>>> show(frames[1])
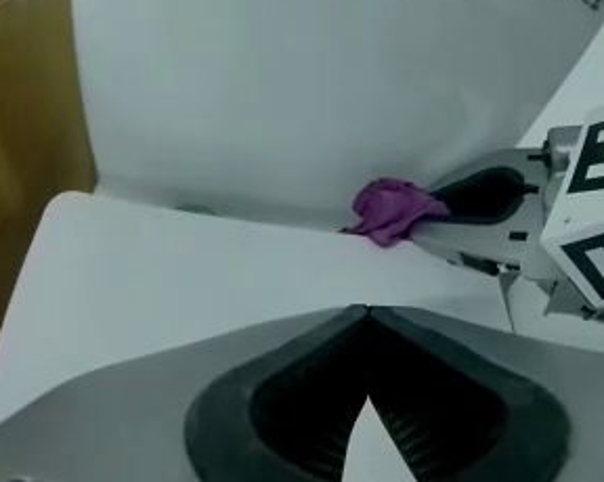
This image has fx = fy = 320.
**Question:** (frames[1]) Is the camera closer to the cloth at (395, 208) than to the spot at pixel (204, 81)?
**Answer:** no

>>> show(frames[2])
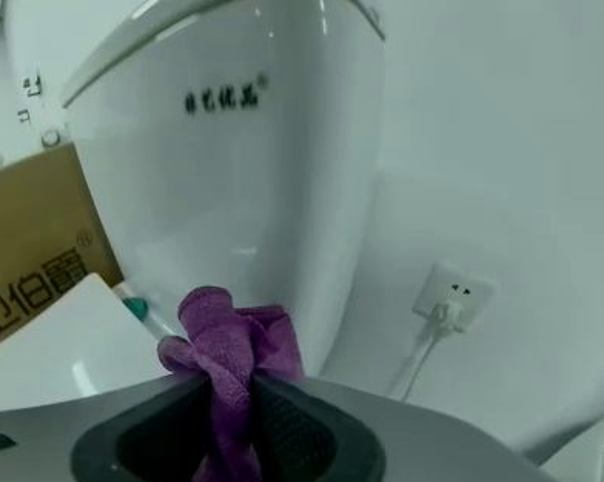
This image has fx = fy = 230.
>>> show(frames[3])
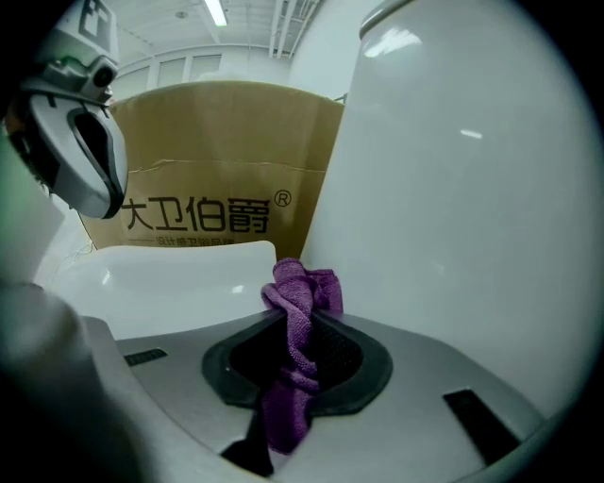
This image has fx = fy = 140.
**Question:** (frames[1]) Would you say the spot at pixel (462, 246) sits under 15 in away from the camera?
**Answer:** yes

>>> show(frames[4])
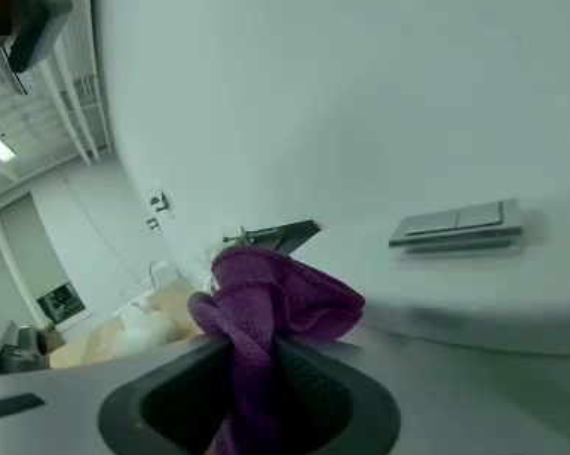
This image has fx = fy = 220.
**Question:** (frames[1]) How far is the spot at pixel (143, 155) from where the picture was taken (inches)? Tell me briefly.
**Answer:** 9 in or so.

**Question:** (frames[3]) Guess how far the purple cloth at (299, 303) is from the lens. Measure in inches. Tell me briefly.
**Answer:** 4 in or so.

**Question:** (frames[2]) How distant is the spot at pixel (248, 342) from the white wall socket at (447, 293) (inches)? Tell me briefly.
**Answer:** About 12 in, straight-line.

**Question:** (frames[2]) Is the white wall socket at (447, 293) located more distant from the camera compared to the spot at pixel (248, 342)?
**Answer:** yes

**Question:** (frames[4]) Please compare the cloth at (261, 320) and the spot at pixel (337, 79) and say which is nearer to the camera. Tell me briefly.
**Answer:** Closer: the cloth at (261, 320)

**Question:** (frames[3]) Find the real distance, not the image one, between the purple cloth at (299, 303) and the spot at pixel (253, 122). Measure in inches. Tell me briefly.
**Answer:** About 10 in apart.

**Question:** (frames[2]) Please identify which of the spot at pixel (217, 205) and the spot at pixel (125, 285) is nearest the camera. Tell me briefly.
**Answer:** The spot at pixel (217, 205), by the look of it.

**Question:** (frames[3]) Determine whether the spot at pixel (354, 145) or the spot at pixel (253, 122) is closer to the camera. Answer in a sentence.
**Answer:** The spot at pixel (354, 145) sits closer.

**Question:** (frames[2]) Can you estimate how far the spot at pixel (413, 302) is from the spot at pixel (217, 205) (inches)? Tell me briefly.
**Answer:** About 12 in apart.

